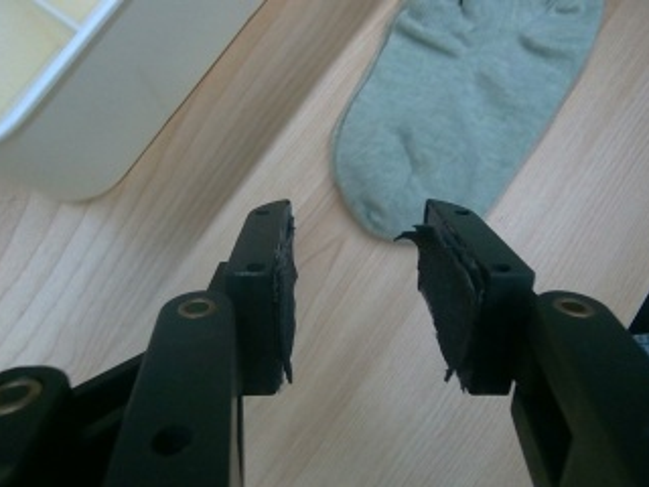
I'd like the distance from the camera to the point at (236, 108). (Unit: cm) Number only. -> 19.6
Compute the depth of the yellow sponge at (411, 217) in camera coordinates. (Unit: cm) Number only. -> not in this picture
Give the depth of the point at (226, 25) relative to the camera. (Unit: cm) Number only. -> 18.1
